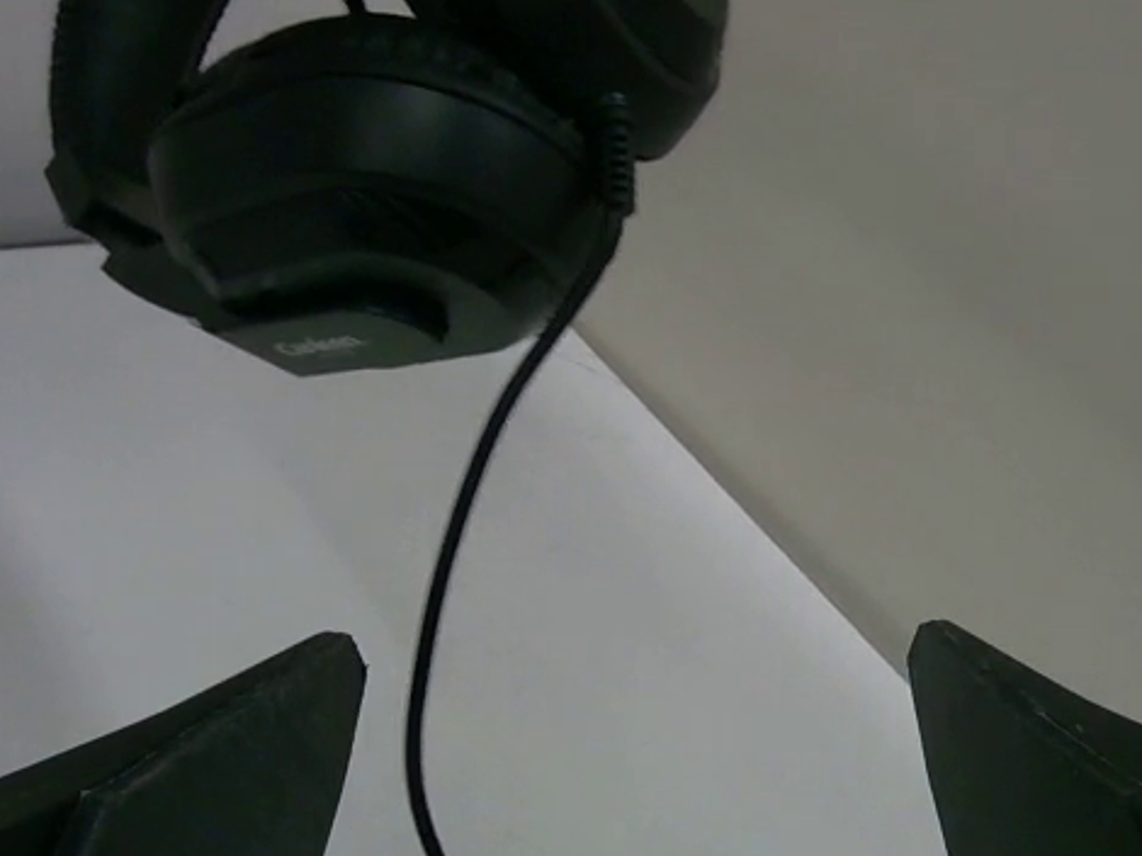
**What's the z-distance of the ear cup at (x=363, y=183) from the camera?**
15.5 cm

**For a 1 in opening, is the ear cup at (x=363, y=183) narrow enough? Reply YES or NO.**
NO

